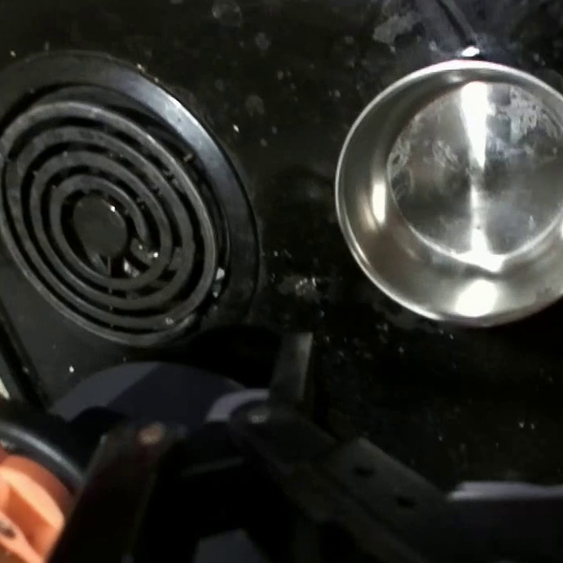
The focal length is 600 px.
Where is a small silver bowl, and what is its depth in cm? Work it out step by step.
Location: (473, 188)
Opposite edges: (417, 70), (528, 315)
Span in pixels = √((528 − 417)² + (315 − 70)²) = 269 px
Real span ≈ 11.5 cm
Depth = focal length × real span / span in pixels = 600 × 11.5 / 269 = 25.7 cm
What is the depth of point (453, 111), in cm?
26.7
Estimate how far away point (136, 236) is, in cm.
34.5
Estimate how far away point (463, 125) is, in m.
0.27
